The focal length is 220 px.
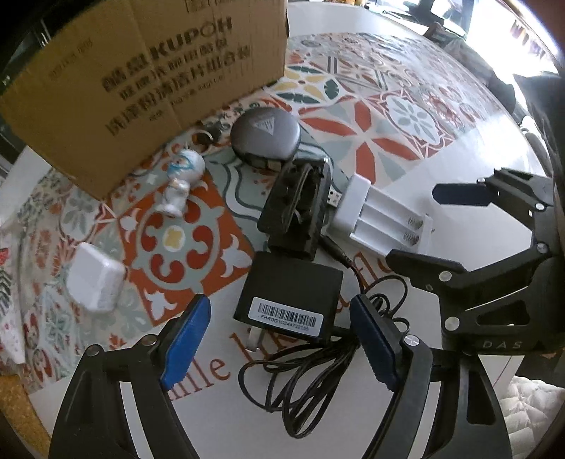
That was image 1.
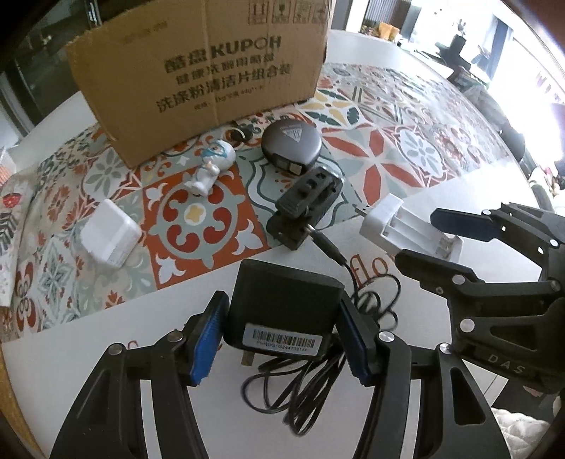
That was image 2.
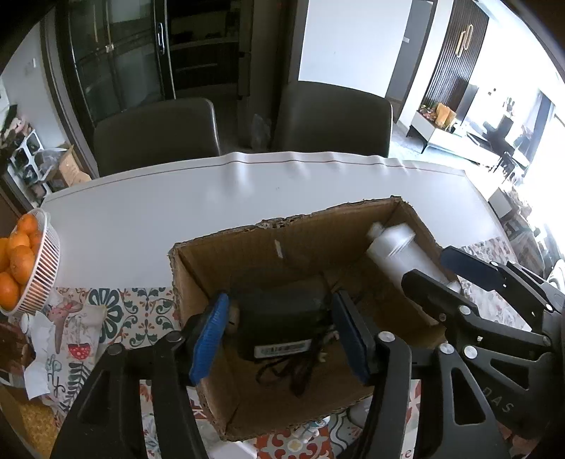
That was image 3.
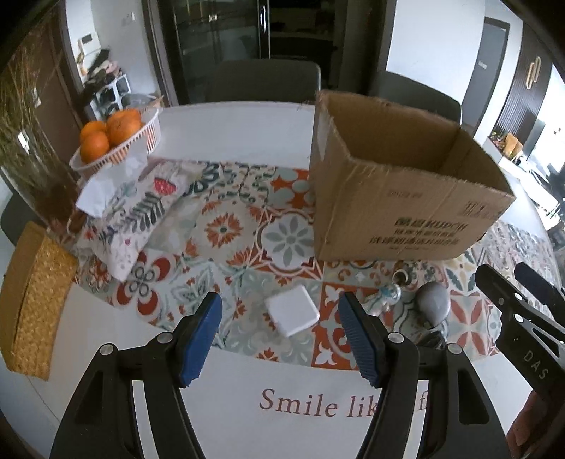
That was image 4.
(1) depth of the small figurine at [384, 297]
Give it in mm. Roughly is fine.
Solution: 215 mm.
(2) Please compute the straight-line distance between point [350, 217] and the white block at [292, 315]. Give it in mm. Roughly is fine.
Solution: 107 mm.
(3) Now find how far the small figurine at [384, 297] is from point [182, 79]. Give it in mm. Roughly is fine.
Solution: 1869 mm.
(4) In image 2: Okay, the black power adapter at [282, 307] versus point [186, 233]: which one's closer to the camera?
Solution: The black power adapter at [282, 307].
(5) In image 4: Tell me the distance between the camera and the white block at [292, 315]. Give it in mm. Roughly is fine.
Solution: 203 mm.
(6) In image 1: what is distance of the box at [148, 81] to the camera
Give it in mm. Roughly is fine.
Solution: 101 mm.
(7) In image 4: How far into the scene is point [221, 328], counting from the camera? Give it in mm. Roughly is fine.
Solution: 222 mm.
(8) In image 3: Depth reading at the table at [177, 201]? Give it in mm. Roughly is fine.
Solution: 374 mm.
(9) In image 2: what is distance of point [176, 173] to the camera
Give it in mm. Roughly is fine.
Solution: 180 mm.
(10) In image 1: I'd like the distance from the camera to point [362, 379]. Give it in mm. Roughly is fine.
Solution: 123 mm.
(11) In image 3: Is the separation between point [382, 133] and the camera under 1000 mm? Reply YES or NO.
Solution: YES.
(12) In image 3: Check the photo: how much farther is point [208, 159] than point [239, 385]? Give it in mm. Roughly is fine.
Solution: 224 mm.
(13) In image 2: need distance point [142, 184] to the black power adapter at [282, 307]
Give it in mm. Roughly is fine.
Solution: 178 mm.
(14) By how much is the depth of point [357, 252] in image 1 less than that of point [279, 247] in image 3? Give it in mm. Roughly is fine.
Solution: 53 mm.
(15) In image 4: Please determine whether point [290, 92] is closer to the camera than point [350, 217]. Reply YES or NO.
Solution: NO.
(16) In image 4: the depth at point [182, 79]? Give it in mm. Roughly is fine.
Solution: 1219 mm.
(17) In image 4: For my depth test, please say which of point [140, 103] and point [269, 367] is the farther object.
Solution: Point [140, 103].
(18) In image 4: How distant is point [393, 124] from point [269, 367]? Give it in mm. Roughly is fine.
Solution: 333 mm.
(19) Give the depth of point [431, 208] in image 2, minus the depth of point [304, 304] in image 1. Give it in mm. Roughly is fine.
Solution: 84 mm.
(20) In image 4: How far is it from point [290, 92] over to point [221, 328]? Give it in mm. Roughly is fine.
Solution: 617 mm.
